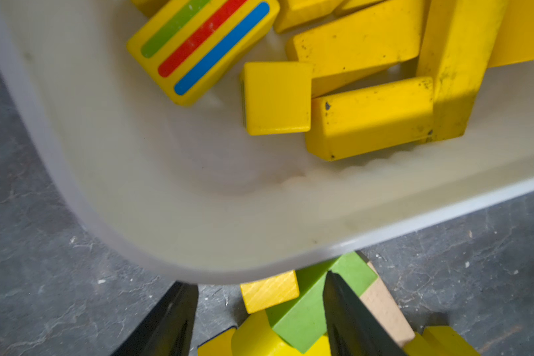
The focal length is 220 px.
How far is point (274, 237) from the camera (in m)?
0.081
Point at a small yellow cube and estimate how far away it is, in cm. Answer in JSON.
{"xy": [269, 295], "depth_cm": 11.6}
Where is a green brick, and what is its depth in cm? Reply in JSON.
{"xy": [308, 311], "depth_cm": 12.2}
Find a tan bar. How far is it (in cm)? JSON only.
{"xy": [384, 308], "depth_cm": 14.8}
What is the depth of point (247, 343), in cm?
13.0
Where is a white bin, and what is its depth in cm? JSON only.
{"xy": [178, 230], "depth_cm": 7.8}
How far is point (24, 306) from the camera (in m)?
0.123
